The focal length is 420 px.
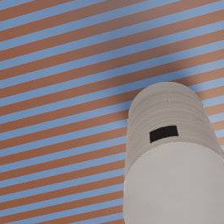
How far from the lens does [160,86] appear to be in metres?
0.255

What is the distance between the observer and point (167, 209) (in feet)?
0.492

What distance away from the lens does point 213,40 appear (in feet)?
0.828

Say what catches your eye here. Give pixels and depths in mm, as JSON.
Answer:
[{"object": "bottle", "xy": [178, 184], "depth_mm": 156}]

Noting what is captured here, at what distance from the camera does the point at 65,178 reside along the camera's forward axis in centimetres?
29.1

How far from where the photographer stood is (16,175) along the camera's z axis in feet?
0.960

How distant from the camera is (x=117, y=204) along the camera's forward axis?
296mm

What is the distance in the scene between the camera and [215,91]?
26.3cm
